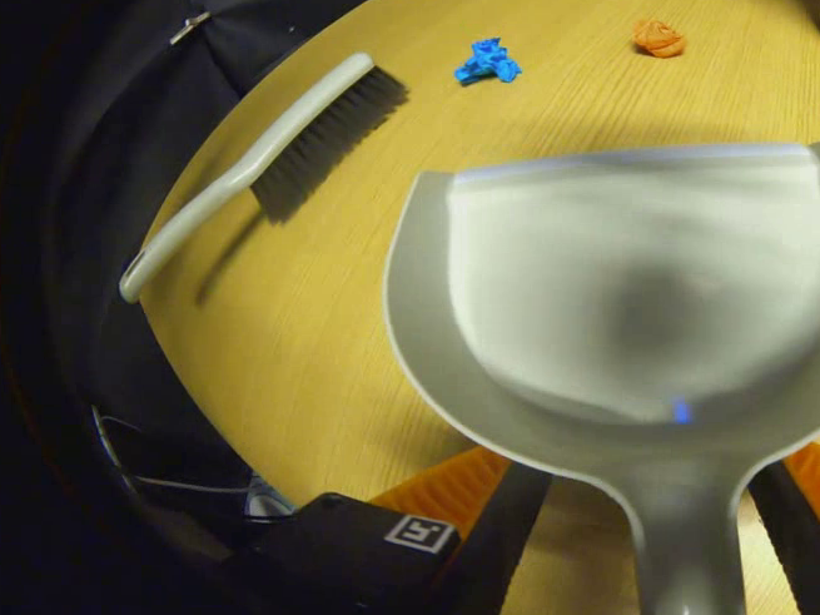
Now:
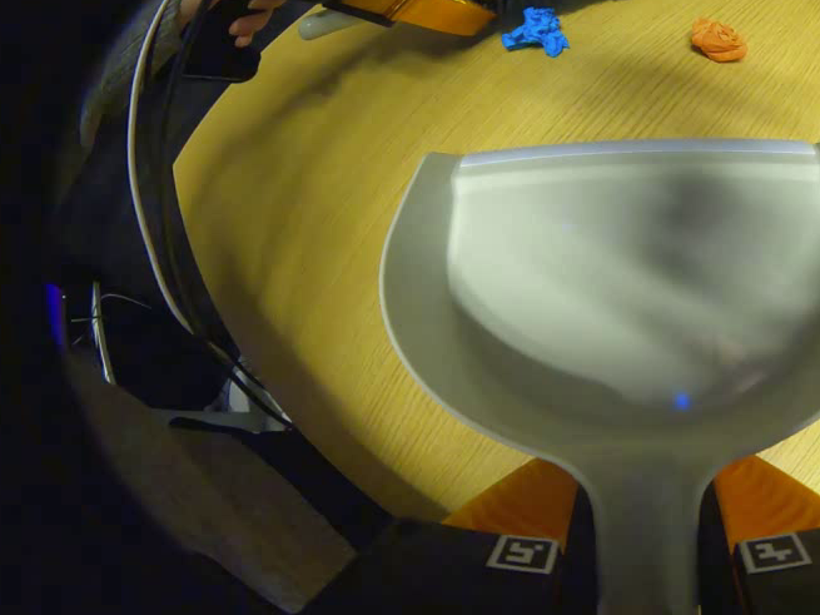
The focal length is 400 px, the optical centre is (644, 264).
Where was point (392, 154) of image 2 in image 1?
[364, 196]
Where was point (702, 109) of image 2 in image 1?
[663, 99]
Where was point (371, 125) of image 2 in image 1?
[334, 177]
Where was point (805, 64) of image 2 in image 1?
[739, 47]
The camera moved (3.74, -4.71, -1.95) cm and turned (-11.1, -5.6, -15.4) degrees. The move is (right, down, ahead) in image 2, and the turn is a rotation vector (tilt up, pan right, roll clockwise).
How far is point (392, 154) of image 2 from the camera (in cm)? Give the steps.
In image 1: (364, 196)
Lens distortion: too large to triangulate
Estimated depth ≈ 22.2 cm
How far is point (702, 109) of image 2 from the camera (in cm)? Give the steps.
In image 1: (663, 99)
Lens distortion: too large to triangulate
Estimated depth ≈ 21.8 cm
